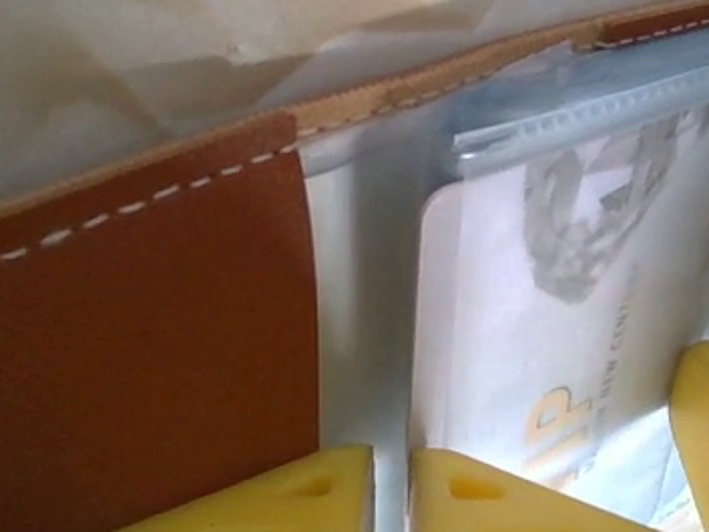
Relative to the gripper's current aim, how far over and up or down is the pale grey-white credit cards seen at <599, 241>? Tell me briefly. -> Jog 2.5 centimetres to the right and 2.6 centimetres up.
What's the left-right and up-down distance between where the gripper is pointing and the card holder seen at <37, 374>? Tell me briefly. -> 2.9 centimetres to the left and 3.1 centimetres up, then it's aligned.
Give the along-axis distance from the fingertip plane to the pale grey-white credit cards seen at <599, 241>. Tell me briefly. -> 1.4 centimetres from the fingertips.
